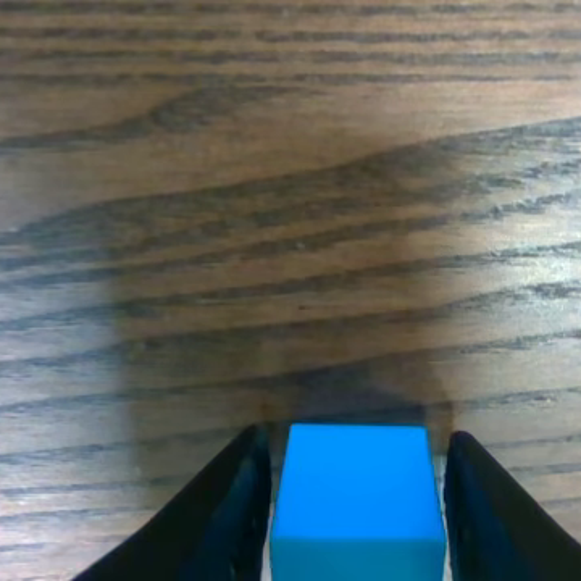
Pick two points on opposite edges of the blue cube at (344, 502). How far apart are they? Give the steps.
Physical size ~ 2.5 cm
Edges: (276, 502), (438, 502)
Size in the image = 438 - 276 = 162 px
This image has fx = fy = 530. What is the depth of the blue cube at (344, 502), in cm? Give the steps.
Distance from the camera = focal length * physical size / size in the image = 530 * 2.5 / 162 = 8.2 cm
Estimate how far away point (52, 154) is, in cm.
8.0
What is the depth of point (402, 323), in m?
0.091
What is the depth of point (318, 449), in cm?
9.1
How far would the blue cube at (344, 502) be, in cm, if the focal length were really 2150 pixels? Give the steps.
Distance from the camera = focal length * physical size / size in the image = 2150 * 2.5 / 162 = 33.2 cm
